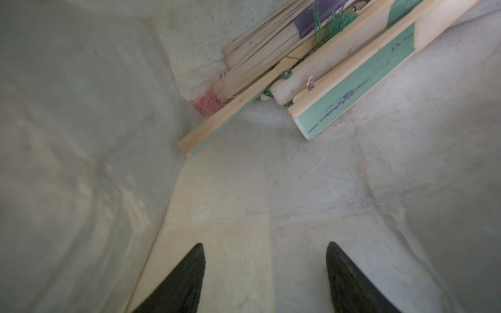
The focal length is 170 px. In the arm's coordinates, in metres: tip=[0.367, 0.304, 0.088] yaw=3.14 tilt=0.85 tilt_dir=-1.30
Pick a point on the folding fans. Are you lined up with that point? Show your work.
Folding fans: at (312, 67)
Where the gripper would land if lowered straight down: (281, 241)
Offset right in the image ≈ 0.039 m
Offset up in the image ≈ 0.134 m
Image right, in the arm's axes = (cos(yaw), sin(yaw)) = (cos(3.14), sin(3.14)) = (-1.000, 0.002)
Image up, in the arm's axes = (-sin(yaw), cos(yaw)) = (-0.002, -1.000)
Move = offset right * image right + offset up * image up = 0.039 * (-1.000, 0.002) + 0.134 * (-0.002, -1.000) = (-0.039, -0.134) m
New position = tip + move = (0.367, 0.304) + (-0.039, -0.134) = (0.328, 0.170) m
Length of the move = sqrt((-0.039)^2 + (-0.134)^2) = 0.140 m
Lined up (within 0.02 m)? 0.140 >= 0.02, so no
